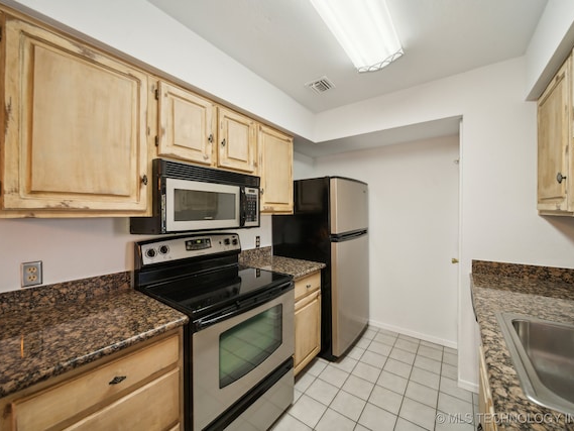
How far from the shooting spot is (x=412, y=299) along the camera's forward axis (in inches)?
100

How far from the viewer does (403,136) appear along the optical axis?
233 centimetres

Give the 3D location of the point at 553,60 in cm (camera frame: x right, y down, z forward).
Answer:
(137, -80, 114)

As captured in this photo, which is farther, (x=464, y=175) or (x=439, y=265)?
(x=439, y=265)

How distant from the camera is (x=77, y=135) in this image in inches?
43.2

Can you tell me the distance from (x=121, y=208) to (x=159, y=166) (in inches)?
11.2

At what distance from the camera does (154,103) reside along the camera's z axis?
1.36 m

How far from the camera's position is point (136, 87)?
50.4 inches

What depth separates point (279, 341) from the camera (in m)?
1.59

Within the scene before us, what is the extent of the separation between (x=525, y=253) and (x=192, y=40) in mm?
2606

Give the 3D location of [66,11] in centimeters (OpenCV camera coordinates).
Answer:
(-94, -87, 103)

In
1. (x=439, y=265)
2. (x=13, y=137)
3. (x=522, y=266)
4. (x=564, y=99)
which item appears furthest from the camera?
(x=439, y=265)

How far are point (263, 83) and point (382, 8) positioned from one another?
1.02 m

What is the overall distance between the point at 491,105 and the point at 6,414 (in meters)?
2.88

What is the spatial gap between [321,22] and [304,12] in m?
0.13

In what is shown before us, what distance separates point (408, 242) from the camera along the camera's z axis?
2.56 metres

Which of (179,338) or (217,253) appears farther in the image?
(217,253)

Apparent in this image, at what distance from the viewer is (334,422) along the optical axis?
1.55 meters

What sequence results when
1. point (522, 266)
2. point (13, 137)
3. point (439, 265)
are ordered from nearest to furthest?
point (13, 137) < point (522, 266) < point (439, 265)

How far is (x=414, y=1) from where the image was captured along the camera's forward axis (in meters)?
1.19

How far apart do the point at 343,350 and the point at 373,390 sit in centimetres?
42

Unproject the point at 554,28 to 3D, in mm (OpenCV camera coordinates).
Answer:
(1310, -913, 1091)

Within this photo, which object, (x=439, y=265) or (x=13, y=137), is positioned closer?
(x=13, y=137)
